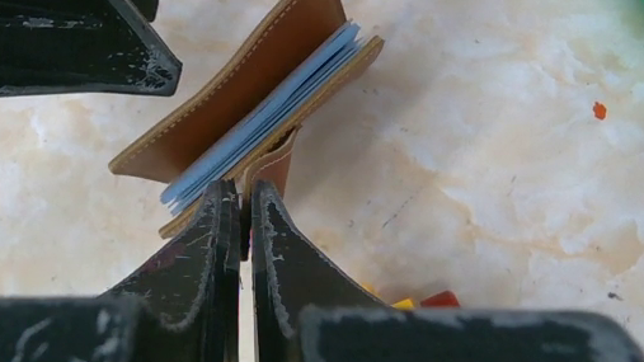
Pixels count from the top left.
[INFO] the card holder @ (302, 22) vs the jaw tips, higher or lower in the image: Higher
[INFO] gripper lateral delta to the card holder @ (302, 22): Right: 18 mm
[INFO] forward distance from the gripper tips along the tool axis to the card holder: 62 mm
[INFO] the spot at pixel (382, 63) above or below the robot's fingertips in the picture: Above
